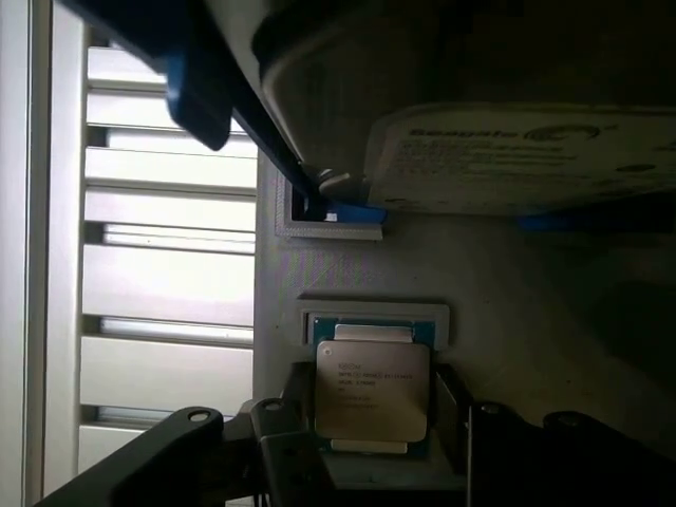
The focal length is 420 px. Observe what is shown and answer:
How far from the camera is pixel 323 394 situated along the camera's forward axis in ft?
0.49

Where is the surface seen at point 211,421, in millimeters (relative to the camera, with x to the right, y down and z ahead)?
(-29, 38, 96)

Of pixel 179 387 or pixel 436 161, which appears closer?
pixel 436 161

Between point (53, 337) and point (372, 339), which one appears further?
point (53, 337)

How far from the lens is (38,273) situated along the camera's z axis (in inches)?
6.95

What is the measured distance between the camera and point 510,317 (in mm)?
163

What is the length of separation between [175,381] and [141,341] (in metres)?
0.02

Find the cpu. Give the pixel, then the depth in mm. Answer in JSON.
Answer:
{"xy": [371, 389], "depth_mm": 148}

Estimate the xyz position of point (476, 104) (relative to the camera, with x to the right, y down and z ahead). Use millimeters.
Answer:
(14, -16, 42)

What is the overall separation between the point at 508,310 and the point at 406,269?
4.3 centimetres

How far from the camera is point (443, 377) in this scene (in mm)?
137

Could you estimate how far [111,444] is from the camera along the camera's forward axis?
7.03 inches

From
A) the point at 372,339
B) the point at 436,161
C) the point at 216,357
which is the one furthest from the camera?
the point at 216,357

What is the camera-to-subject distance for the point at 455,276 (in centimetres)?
16.3

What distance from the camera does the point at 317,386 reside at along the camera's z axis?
0.15m

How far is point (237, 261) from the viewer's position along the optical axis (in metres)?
0.17

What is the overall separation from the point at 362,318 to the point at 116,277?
0.11 meters

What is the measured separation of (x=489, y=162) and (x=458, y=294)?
0.10m
